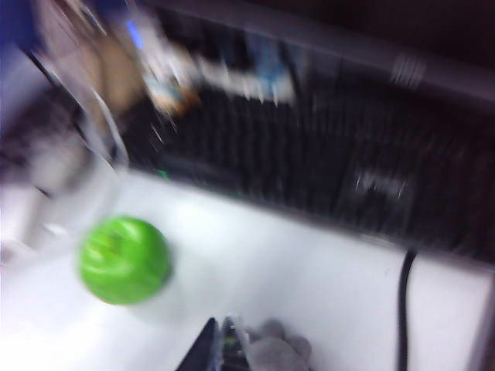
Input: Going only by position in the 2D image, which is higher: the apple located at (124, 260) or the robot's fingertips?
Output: the apple located at (124, 260)
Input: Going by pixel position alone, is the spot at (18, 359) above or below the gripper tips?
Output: below
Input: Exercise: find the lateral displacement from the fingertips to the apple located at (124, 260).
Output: left: 4.2 inches
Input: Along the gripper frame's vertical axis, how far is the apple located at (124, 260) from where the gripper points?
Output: down: 5.3 inches
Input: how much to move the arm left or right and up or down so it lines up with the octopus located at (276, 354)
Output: right: 1.0 inches, down: 6.9 inches
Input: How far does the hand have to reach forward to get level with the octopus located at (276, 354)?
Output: ~4.1 inches
